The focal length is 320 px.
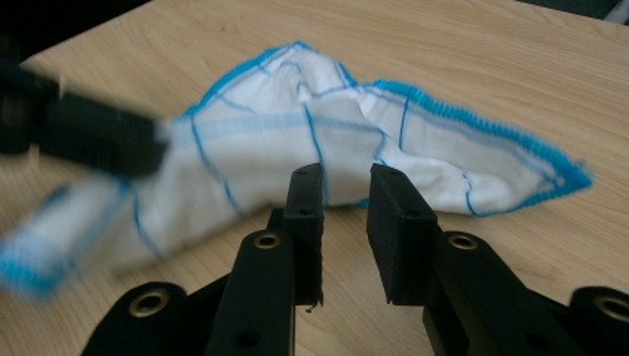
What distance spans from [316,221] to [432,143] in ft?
0.417

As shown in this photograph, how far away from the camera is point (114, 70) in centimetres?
31.2

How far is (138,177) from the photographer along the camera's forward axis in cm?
12.9

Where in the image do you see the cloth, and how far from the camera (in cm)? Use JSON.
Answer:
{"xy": [297, 126], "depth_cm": 14.7}

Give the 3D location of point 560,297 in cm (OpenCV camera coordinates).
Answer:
(11.4, 5.6, 14.8)

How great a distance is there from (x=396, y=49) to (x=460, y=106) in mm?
86

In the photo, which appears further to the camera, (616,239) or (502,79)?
(502,79)

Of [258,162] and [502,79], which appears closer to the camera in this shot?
[258,162]

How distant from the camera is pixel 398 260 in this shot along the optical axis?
7.6cm

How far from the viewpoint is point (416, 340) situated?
144 mm

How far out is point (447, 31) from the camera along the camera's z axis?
0.291 metres

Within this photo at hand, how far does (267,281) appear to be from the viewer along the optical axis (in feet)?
0.195

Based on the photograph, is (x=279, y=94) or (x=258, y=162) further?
(x=279, y=94)

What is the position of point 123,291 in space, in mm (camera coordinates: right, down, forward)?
(-103, 62, 174)

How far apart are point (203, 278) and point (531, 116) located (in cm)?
23.3

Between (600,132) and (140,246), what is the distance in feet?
0.928

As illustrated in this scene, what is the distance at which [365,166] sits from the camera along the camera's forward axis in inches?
6.50

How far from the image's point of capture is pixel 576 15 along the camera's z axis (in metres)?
0.286
